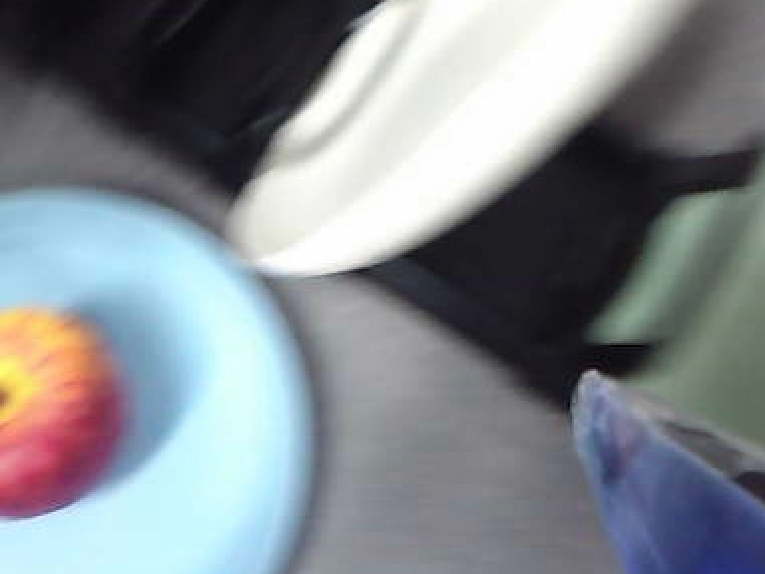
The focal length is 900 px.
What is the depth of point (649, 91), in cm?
40.4
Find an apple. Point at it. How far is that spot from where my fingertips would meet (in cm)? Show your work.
Where the fingertips would meet: pixel (272, 398), depth ≈ 13.4 cm
Apple: pixel (21, 410), depth ≈ 28.4 cm
Forward = object depth - fingertip depth = 28.4 - 13.4 = 15.0 cm
Right of the fingertips ≈ -7.9 cm
Down from the fingertips ≈ 3.3 cm
Distance = sqrt(forward^2 + right^2 + down^2) = sqrt(15.0^2 + (-7.9)^2 + 3.3^2) = 17.3 cm
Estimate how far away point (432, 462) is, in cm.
35.3
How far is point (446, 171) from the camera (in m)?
0.225
